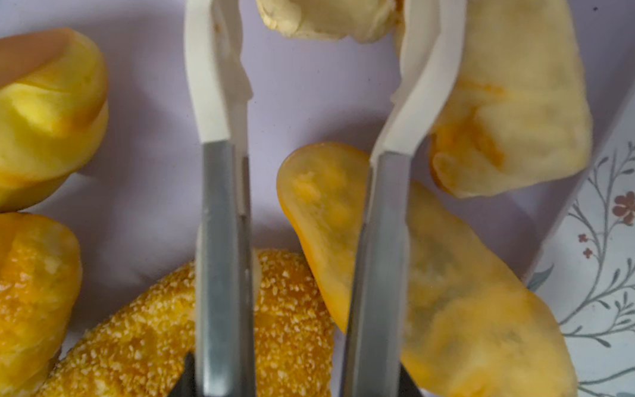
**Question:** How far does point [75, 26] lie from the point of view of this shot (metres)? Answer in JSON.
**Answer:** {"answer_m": 0.171}

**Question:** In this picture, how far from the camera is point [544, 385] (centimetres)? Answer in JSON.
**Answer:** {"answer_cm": 15.1}

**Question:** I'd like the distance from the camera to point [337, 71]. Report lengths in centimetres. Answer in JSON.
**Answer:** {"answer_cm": 17.3}

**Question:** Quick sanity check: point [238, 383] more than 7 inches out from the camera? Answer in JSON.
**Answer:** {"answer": false}

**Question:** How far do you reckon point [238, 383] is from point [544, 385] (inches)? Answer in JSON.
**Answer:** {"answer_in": 4.9}

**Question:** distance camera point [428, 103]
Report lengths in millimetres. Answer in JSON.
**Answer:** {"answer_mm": 81}

